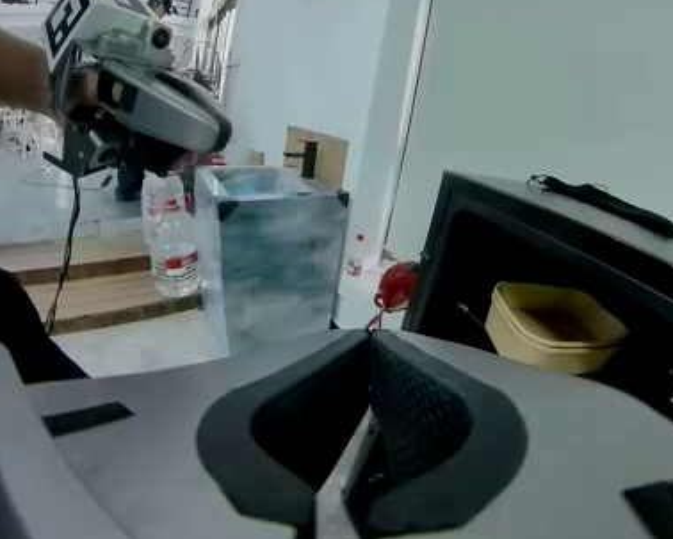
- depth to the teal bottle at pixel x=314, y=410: Not in the image
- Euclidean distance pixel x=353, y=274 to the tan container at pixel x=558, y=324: 40.1 inches
